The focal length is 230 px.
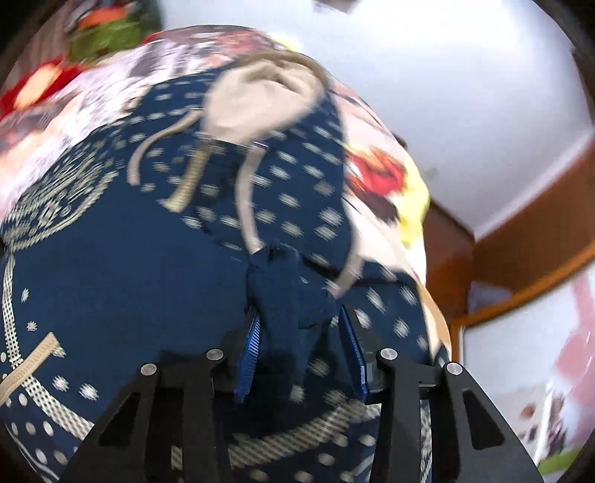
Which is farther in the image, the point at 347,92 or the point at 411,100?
the point at 411,100

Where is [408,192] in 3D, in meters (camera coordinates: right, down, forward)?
(0.174, -0.093, 0.331)

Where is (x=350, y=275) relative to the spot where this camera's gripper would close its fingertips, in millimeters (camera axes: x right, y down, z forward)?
(34, -19, 26)

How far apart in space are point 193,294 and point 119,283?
2.14 inches

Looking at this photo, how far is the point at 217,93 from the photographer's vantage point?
19.6 centimetres

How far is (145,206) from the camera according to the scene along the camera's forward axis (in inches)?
5.77

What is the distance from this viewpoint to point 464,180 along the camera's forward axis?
1.327 m

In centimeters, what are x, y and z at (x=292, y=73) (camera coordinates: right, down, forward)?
(-1.1, -26.2, 26.4)

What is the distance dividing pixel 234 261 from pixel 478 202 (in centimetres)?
201.9

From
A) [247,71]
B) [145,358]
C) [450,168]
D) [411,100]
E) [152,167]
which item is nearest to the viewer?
[145,358]

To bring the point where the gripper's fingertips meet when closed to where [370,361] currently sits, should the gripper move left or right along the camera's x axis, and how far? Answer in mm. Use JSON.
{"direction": "right", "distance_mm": 24}

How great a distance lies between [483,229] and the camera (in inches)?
61.76

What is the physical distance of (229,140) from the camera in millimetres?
176

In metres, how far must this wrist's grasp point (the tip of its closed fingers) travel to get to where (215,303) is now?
0.053

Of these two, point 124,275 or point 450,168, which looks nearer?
point 124,275

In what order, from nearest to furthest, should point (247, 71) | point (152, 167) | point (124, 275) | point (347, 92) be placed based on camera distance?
point (124, 275) < point (152, 167) < point (247, 71) < point (347, 92)

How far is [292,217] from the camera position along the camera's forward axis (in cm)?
17.2

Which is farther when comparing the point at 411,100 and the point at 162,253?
the point at 411,100

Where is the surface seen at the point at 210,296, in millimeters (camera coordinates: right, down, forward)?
(-55, 28, 131)

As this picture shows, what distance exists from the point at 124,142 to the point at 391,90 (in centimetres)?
136.6

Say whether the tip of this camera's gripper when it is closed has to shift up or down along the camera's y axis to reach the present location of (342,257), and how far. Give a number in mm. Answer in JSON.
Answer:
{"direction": "up", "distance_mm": 31}

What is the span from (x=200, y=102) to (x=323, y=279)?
0.215 m

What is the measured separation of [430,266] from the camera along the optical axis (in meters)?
1.218

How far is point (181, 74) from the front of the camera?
0.306m

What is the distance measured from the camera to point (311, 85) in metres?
0.241

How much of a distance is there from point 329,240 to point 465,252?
193.4 cm

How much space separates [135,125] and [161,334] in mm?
199
